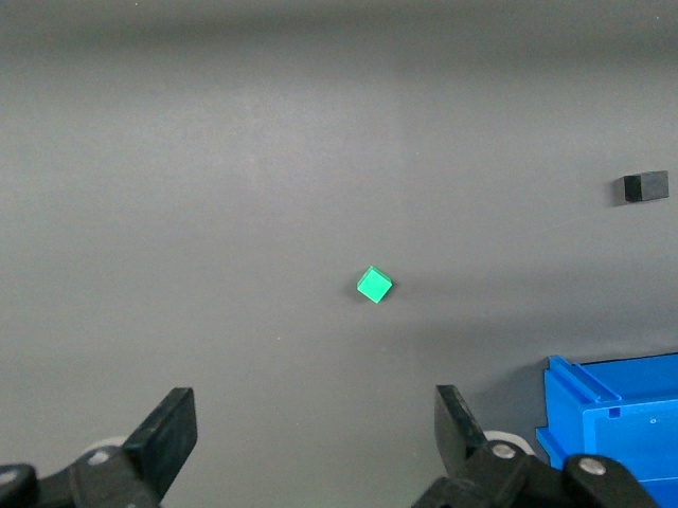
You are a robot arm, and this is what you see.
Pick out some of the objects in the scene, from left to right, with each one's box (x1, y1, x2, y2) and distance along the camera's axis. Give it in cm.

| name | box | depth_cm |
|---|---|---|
| green cube | [357, 266, 393, 304] | 57.9 |
| blue plastic bin | [537, 355, 678, 508] | 47.6 |
| black block | [624, 171, 670, 202] | 54.6 |

